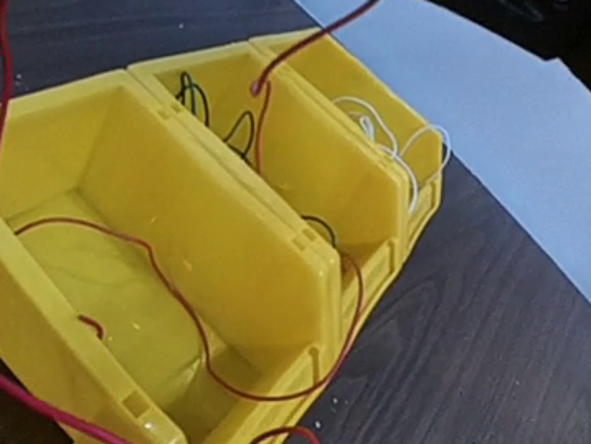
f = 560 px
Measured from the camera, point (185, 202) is 259mm away.
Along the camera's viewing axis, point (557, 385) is 444mm out.
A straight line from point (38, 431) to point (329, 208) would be 230mm long.
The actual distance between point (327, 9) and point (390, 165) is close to 473mm.
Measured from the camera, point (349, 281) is 317mm away.
